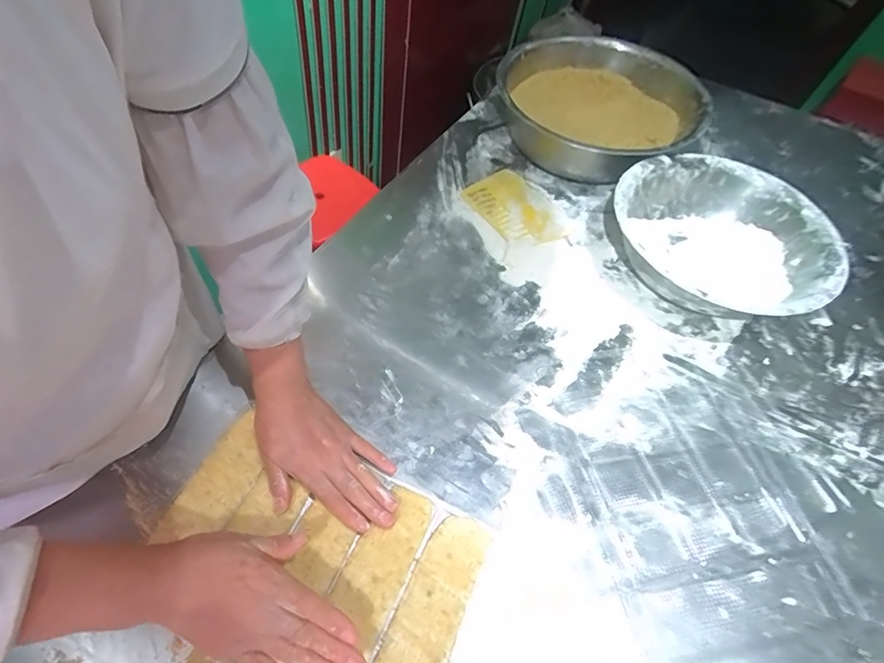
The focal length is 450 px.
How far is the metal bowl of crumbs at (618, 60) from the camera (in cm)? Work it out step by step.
Edge pixels: (501, 109), (713, 109)
True span ≈ 35.8 cm
Apparent span = 713 − 501 = 212 px
Depth = focal length × true span / apparent span = 450 × 35.8 / 212 = 76.0 cm
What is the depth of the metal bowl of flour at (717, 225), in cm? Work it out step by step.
Edge pixels: (613, 213), (849, 265)
True span ≈ 33.7 cm
Apparent span = √((849 − 613)² + (265 − 213)²) = 242 px
Depth = focal length × true span / apparent span = 450 × 33.7 / 242 = 62.7 cm
